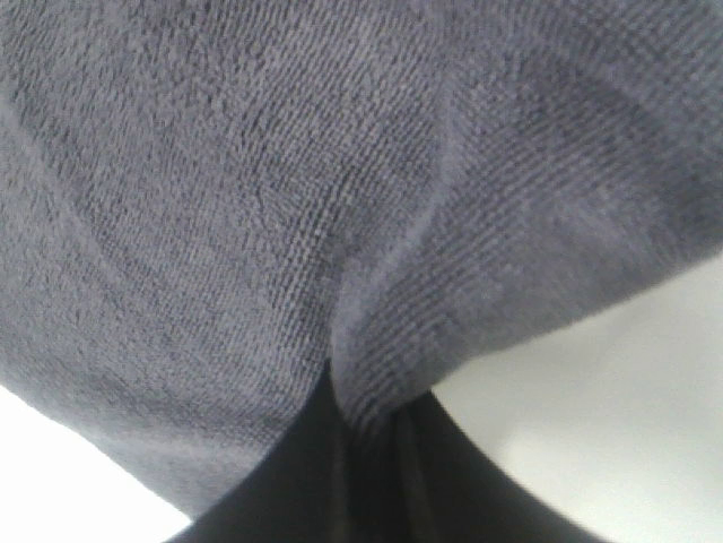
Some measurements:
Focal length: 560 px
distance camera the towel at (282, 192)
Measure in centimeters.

It's 11.8 cm away.

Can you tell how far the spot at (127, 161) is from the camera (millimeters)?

It's roughly 134 mm from the lens.

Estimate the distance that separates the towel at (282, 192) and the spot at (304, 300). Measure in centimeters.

2.3 cm or so.

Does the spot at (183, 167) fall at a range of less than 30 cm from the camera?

yes

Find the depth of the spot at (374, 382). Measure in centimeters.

The camera is 9.8 cm from the spot at (374, 382).

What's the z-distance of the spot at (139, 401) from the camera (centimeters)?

Somewhere near 14.2 cm.

